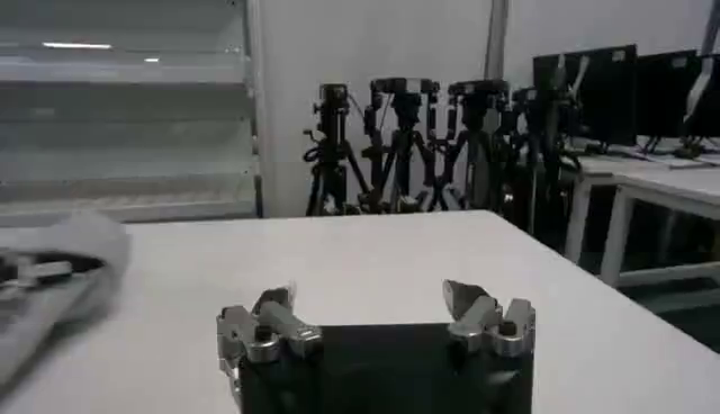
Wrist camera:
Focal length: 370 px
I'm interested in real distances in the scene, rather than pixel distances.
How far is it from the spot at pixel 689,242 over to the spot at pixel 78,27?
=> That's roughly 2.94m.
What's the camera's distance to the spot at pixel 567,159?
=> The camera is 1.28m from the spot at pixel 567,159.
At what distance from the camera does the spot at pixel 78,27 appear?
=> 1.20m or so.
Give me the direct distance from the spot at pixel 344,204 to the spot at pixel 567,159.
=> That's roughly 0.79m.
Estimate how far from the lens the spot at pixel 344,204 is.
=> It's roughly 1.17m from the lens.
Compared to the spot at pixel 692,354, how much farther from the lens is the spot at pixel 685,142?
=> Looks like 1.34m.
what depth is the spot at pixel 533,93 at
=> Somewhere near 1.38m.
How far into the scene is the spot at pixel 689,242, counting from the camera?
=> It's about 2.03m away.
